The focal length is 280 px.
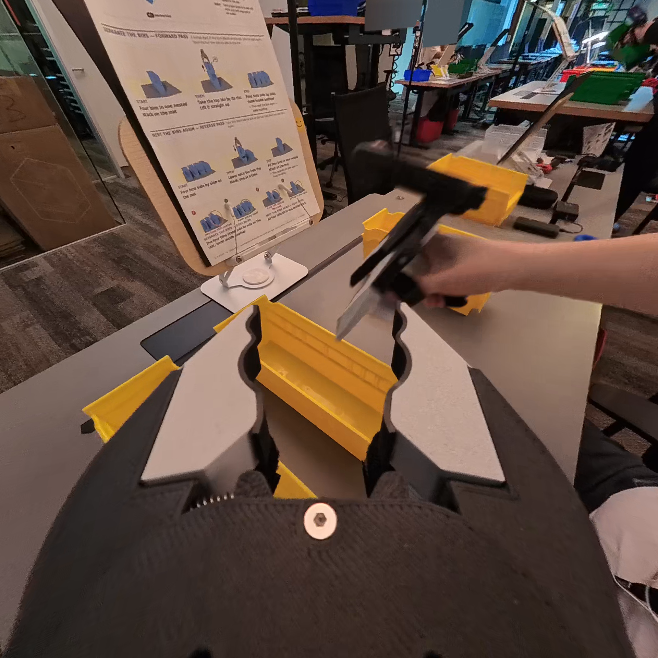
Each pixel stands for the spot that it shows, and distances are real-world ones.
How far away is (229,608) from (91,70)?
4.589m

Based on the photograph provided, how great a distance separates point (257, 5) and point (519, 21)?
23.479 ft

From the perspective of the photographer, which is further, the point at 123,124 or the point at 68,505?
the point at 123,124

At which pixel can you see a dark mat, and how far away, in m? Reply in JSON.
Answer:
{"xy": [185, 334], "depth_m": 0.545}

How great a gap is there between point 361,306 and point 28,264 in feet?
9.162

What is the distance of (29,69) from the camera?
2264 mm

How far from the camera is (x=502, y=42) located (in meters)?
4.724

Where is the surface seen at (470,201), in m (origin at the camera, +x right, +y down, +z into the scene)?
(0.131, -0.119, 0.257)

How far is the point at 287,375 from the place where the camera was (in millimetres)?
479

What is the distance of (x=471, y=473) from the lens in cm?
6.1

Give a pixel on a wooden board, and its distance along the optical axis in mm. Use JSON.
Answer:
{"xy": [306, 152], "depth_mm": 568}

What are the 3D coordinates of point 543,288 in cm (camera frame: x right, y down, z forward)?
(21.8, -4.1, 28.0)

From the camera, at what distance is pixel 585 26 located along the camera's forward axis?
4265mm

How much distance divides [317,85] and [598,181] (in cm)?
248.2

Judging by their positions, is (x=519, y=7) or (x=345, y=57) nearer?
(x=345, y=57)

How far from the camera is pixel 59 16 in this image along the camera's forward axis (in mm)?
2508

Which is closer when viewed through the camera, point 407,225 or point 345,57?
point 407,225

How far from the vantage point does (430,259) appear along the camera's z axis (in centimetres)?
30.1

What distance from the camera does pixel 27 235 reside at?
2.031 meters
